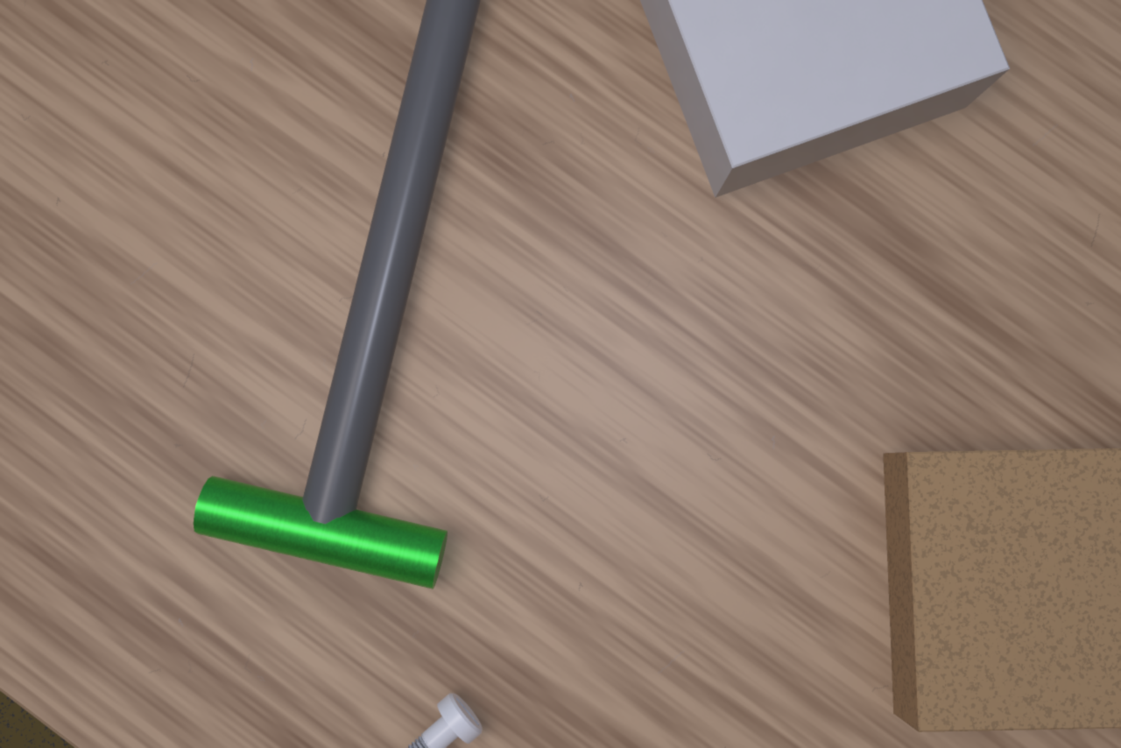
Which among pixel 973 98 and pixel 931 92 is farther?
pixel 973 98

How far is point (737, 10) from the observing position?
50.5cm

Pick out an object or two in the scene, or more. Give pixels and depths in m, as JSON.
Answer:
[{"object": "hammer", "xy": [366, 350], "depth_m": 0.524}]

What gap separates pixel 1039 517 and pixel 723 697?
0.530 feet

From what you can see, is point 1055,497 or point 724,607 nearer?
point 1055,497

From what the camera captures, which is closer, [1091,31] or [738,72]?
[738,72]

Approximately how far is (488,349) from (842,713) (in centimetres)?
23.5

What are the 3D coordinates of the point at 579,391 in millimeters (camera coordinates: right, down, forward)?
(9, 8, 548)

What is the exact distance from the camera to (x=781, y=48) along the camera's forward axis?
0.50 meters

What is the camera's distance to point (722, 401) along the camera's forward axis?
1.799ft

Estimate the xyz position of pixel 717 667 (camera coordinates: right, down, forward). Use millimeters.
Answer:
(73, 136, 538)

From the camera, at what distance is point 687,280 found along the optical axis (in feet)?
1.81

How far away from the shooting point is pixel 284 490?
1.786 ft

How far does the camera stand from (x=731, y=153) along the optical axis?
0.50m

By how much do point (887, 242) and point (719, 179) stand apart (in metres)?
0.09

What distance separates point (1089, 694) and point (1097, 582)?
4.8 centimetres

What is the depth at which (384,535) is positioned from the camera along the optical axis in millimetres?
518

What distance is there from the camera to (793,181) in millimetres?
557
